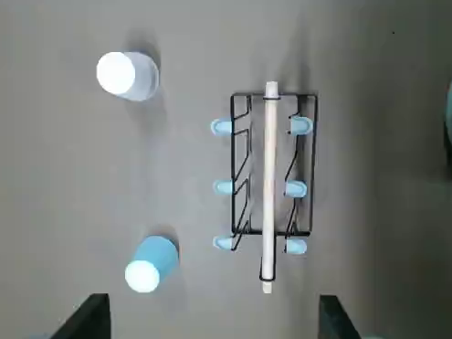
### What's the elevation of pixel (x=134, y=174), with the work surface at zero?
roughly 0.0 centimeters

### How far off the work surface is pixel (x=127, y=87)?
roughly 7.9 centimeters

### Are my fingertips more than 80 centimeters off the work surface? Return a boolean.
false

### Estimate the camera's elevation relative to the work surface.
roughly 57.2 centimeters

